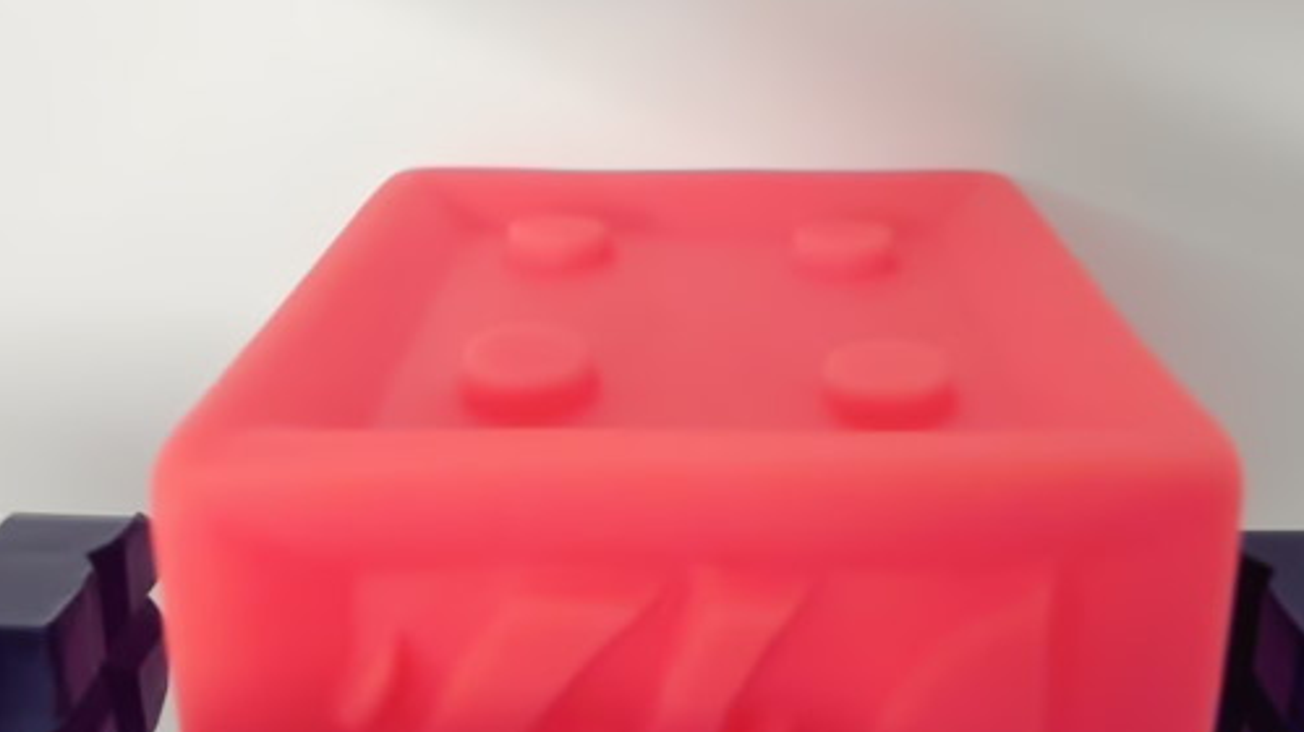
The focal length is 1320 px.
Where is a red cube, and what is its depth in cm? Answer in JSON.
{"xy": [688, 364], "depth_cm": 8.0}
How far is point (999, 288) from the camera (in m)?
0.090
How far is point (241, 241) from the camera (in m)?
0.115
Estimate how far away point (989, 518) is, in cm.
6.7
